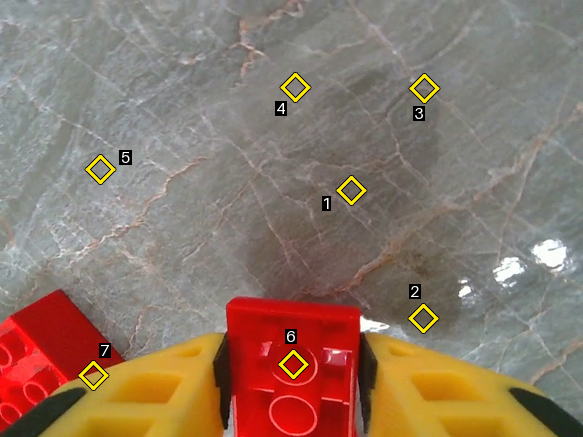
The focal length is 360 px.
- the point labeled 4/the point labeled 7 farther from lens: point labeled 4
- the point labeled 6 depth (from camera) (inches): 3.3
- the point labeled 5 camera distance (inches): 4.4
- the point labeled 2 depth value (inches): 4.0
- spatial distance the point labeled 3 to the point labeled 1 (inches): 1.2
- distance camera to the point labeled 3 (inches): 3.4
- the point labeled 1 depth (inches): 3.8
